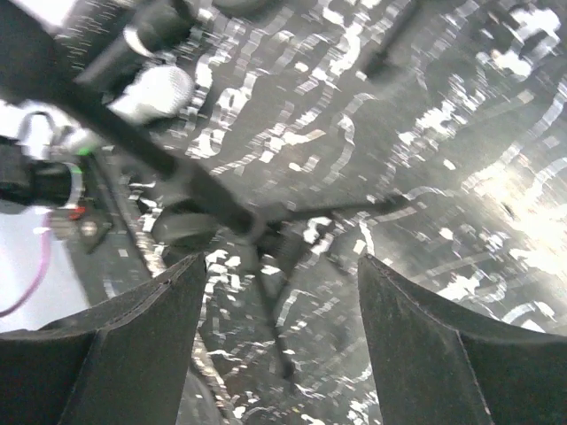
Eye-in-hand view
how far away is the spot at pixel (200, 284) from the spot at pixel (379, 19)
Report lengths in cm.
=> approx. 25.5 centimeters
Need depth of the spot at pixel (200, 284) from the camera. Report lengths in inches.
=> approx. 5.6 inches
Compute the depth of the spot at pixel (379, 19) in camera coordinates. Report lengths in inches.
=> approx. 10.9 inches
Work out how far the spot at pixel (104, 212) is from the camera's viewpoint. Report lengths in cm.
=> approx. 46.1 centimeters
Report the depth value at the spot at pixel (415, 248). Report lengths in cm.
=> approx. 25.4 centimeters
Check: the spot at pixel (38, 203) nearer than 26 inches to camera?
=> yes
